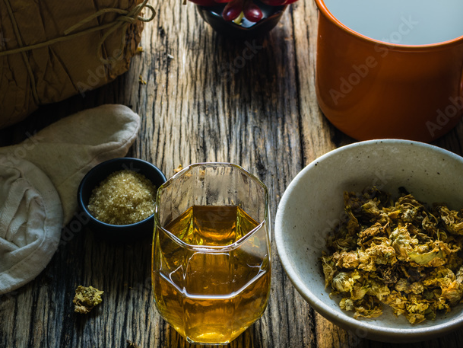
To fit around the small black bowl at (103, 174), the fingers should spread 51mm.
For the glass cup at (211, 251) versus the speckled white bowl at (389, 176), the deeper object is the speckled white bowl.
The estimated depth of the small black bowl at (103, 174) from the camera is 501mm.
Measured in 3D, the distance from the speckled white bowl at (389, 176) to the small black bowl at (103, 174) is 169mm.
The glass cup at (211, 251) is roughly 62mm across.
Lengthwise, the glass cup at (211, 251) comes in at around 95mm.
